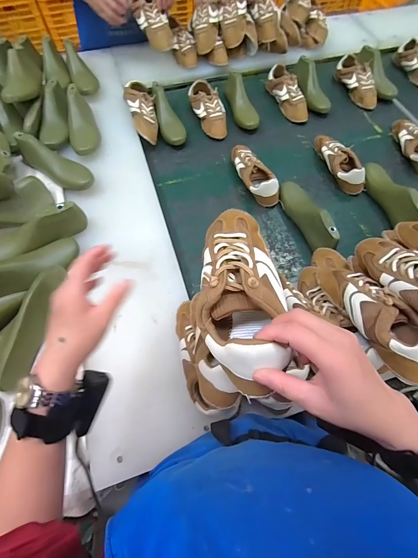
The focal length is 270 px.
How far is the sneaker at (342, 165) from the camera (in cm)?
80.5
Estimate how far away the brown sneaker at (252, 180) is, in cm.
77.5
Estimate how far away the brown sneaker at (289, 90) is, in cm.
92.9
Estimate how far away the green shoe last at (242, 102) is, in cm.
90.6
